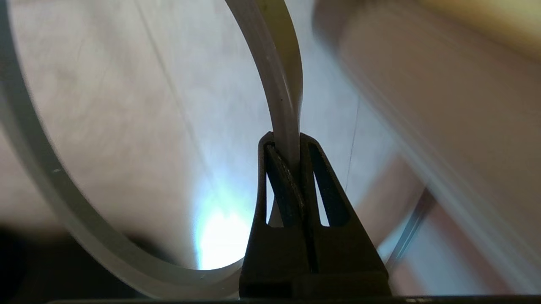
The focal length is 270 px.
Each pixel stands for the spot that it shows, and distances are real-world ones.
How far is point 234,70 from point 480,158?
32.0 centimetres

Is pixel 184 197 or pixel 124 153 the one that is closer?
pixel 124 153

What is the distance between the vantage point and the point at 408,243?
0.953 metres

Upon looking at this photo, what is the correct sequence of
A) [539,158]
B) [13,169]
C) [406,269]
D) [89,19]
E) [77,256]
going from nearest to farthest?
1. [539,158]
2. [89,19]
3. [13,169]
4. [77,256]
5. [406,269]

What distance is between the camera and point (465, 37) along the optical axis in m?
0.180

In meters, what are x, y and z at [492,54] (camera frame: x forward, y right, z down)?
(0.165, 0.137, -0.061)

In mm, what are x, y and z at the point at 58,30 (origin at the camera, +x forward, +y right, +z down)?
(297, -235, -136)

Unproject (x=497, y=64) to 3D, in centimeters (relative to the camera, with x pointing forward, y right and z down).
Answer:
(16.1, 13.7, -5.4)

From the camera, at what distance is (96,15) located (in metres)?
0.299

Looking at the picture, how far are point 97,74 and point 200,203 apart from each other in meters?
0.327

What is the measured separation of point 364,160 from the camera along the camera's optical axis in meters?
0.629

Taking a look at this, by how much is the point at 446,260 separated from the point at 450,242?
0.071 meters

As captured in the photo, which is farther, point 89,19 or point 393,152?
point 393,152

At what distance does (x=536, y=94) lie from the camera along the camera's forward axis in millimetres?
143

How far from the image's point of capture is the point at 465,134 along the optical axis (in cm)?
16.5

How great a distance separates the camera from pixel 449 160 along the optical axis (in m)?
0.173

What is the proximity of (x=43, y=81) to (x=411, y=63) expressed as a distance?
40.6cm

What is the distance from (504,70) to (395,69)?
7.1 centimetres

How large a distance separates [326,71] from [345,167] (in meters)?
0.265

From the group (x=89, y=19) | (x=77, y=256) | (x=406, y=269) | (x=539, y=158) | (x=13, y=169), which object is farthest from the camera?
(x=406, y=269)

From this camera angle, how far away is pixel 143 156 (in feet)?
1.502

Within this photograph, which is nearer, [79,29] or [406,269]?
[79,29]

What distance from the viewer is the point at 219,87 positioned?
407mm
